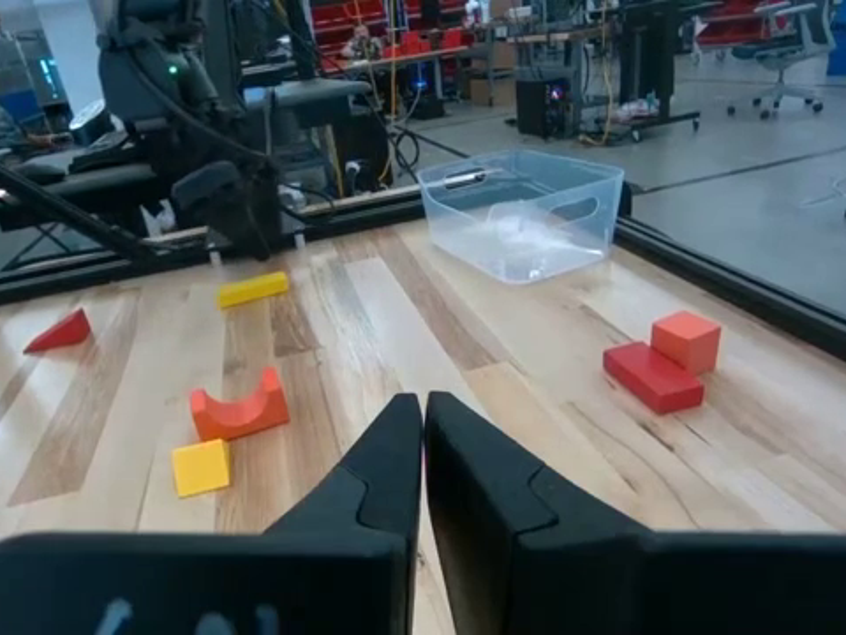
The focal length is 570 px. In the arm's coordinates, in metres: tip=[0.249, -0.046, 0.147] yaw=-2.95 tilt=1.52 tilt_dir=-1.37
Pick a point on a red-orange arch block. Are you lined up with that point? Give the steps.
Red-orange arch block: pixel (226, 420)
Where the gripper would land if it went straight down: below the image
Offset right in the image ≈ -0.129 m
Offset up in the image ≈ 0.232 m
Image right, in the arm's axes = (cos(yaw), sin(yaw)) = (cos(-2.95), sin(-2.95)) = (-0.982, -0.190)
Image up, in the arm's axes = (-sin(yaw), cos(yaw)) = (0.190, -0.982)
Move = offset right · image right + offset up · image up = -0.129 · (-0.982, -0.190) + 0.232 · (0.190, -0.982) = (0.171, -0.203) m
Target = tip + move = (0.249, -0.046) + (0.171, -0.203) = (0.420, -0.249) m
Distance to move = √(0.171² + (-0.203)²) = 0.265 m
Lined up (within 0.02 m)? 0.265 ≥ 0.02, so no
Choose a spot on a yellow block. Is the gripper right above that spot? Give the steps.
Yellow block: pixel (203, 475)
Where the gripper would land if it went straight down: below the image
Offset right in the image ≈ -0.136 m
Offset up in the image ≈ 0.187 m
Image right, in the arm's axes = (cos(yaw), sin(yaw)) = (cos(-2.95), sin(-2.95)) = (-0.982, -0.190)
Image up, in the arm's axes = (-sin(yaw), cos(yaw)) = (0.190, -0.982)
Move = offset right · image right + offset up · image up = -0.136 · (-0.982, -0.190) + 0.187 · (0.190, -0.982) = (0.169, -0.158) m
Target = tip + move = (0.249, -0.046) + (0.169, -0.158) = (0.418, -0.204) m
Distance to move = √(0.169² + (-0.158)²) = 0.231 m
Lined up (within 0.02 m)? 0.231 ≥ 0.02, so no
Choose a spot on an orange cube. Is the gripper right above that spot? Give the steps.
Orange cube: pixel (684, 334)
Where the gripper would land if it went straight down: below the image
Offset right in the image ≈ 0.178 m
Offset up in the image ≈ 0.241 m
Image right, in the arm's axes = (cos(yaw), sin(yaw)) = (cos(-2.95), sin(-2.95)) = (-0.982, -0.190)
Image up, in the arm's axes = (-sin(yaw), cos(yaw)) = (0.190, -0.982)
Move = offset right · image right + offset up · image up = 0.178 · (-0.982, -0.190) + 0.241 · (0.190, -0.982) = (-0.129, -0.270) m
Target = tip + move = (0.249, -0.046) + (-0.129, -0.270) = (0.120, -0.316) m
Distance to move = √((-0.129)² + (-0.270)²) = 0.299 m
Lined up (within 0.02 m)? 0.299 ≥ 0.02, so no
